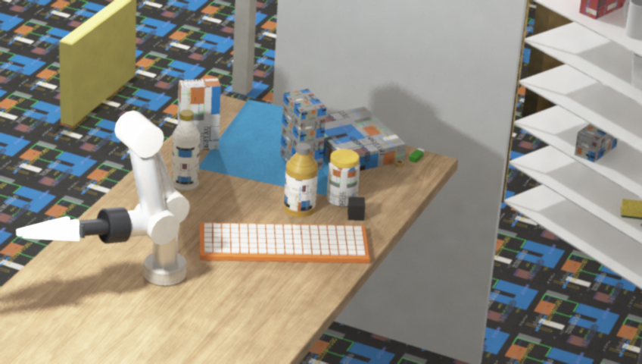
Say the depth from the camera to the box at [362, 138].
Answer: 4.34 m
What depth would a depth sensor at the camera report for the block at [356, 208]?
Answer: 4.11 m
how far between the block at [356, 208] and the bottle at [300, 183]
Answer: 0.14 m
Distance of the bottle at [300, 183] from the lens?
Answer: 4.07 m
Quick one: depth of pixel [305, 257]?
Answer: 3.96 m
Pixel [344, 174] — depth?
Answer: 4.12 m
